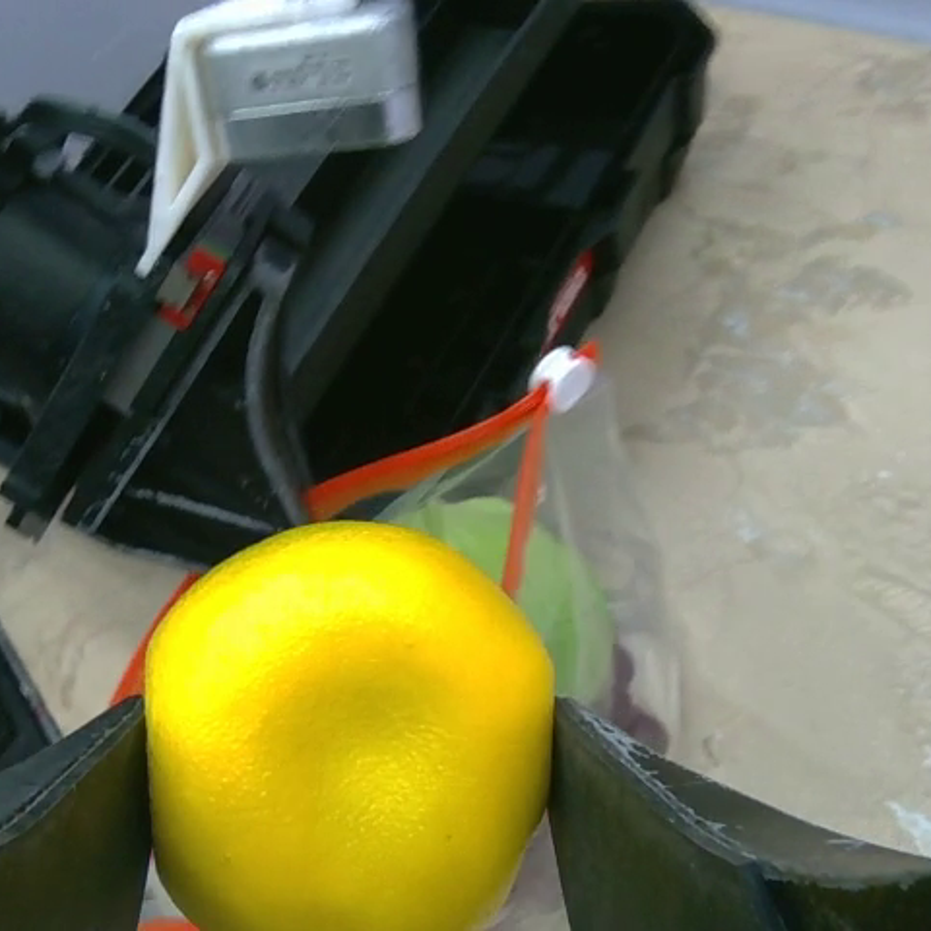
does the yellow lemon fall within 0.76 inches of gripper tips
Reply YES or NO.
NO.
